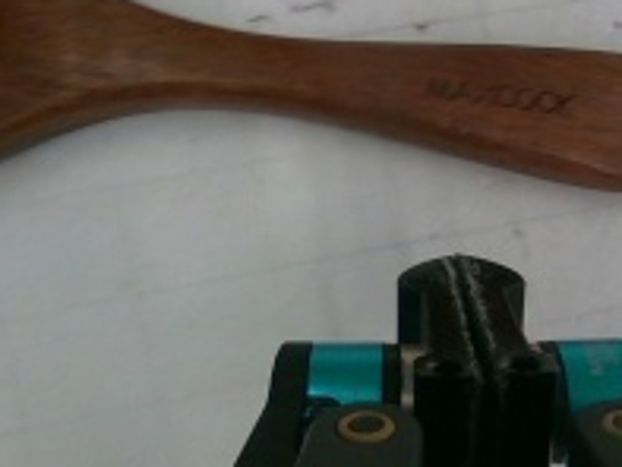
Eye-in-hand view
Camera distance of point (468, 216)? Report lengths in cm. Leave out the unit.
12.2
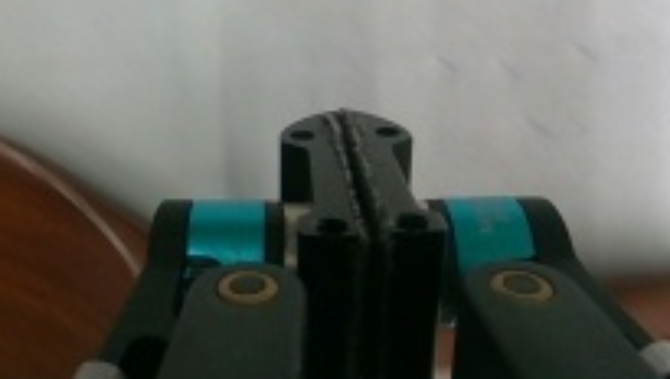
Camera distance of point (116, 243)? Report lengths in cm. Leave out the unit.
11.5
